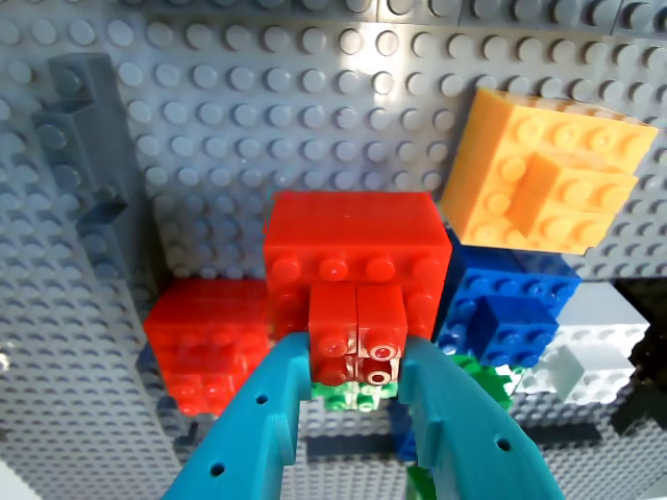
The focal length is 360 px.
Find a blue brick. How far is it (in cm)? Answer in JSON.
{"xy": [511, 332], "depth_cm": 8.3}
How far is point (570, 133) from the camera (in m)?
0.067
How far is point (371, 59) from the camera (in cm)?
7.6
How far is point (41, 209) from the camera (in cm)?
9.1
